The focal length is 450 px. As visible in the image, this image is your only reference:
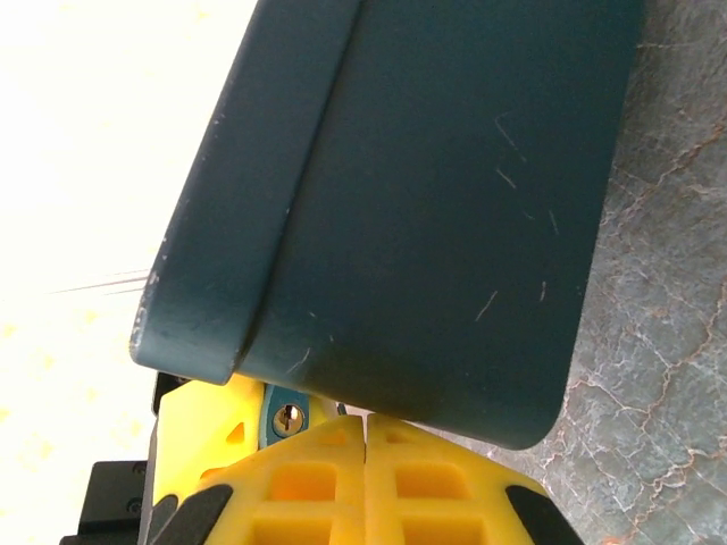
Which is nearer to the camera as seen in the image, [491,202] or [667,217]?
[491,202]

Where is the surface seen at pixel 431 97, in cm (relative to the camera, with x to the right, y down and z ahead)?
(1.1, -3.0, 7.8)

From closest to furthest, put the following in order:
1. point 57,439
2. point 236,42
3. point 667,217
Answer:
point 667,217 → point 236,42 → point 57,439

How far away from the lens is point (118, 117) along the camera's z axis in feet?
1.761

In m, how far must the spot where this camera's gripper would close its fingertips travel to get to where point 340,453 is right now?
0.020

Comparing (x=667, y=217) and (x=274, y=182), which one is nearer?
(x=274, y=182)

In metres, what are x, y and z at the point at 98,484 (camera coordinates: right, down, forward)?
(-0.096, 0.077, 0.157)

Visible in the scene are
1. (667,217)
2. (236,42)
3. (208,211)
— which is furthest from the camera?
(236,42)

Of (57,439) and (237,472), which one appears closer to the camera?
(237,472)

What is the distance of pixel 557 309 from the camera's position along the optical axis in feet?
0.269

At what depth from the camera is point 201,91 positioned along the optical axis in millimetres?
539

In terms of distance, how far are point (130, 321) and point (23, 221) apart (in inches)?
9.38

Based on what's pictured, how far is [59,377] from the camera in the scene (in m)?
0.726

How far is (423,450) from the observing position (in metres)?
0.075

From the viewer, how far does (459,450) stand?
74mm

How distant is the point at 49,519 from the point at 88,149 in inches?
20.71

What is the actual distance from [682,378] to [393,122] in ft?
0.338

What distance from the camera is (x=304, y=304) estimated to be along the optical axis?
7.2cm

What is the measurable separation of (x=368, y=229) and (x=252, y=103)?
0.089ft

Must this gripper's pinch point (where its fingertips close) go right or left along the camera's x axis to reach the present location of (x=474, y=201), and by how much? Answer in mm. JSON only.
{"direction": "right", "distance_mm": 18}

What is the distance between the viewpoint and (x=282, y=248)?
0.071 meters

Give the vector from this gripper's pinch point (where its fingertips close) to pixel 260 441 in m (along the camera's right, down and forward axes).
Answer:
(-0.028, 0.010, 0.022)

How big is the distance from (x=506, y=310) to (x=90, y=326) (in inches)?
34.27

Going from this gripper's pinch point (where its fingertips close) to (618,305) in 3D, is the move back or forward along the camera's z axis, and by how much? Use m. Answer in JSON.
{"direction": "forward", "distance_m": 0.037}

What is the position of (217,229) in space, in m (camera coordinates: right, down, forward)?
(-0.023, -0.006, 0.068)

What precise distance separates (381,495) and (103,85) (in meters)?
0.581

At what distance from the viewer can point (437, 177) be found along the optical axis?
0.254 ft
